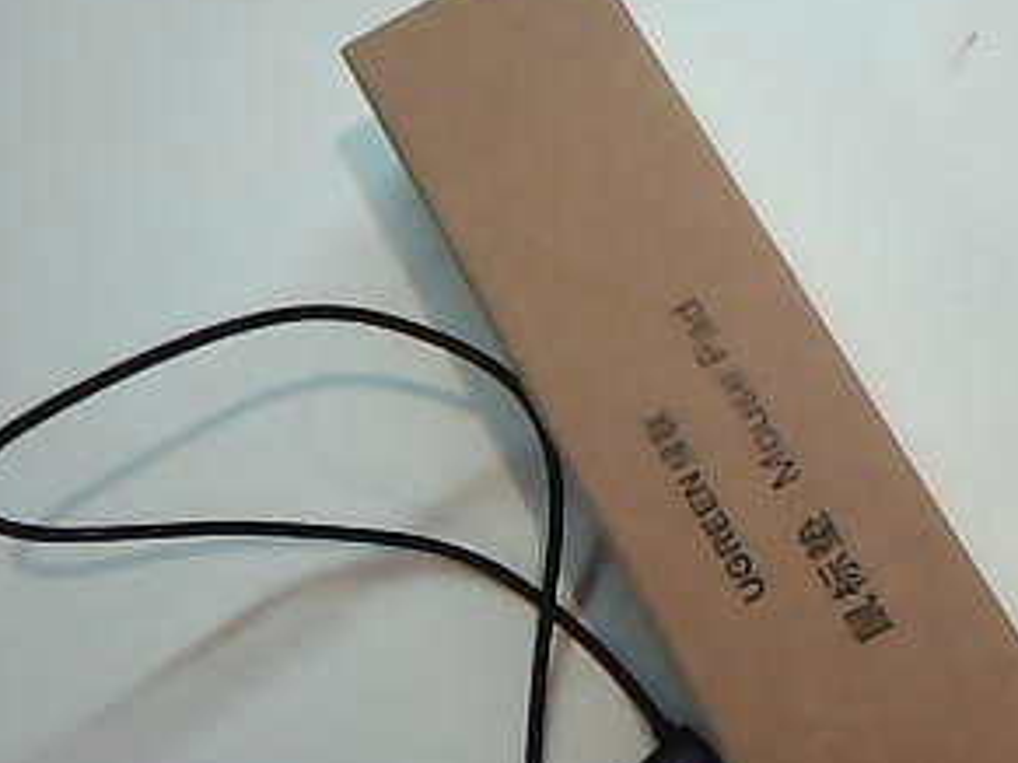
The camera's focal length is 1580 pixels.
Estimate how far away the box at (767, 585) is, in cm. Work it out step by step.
Actual size ≈ 6.5 cm
Opposite edges: (666, 646), (927, 490)
Apparent size = √((927 - 666)² + (646 - 490)²) = 304 px
Depth = focal length × actual size / apparent size = 1580 × 6.5 / 304 = 33.8 cm
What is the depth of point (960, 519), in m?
0.404
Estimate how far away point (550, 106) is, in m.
0.378
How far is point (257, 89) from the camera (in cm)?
46.3
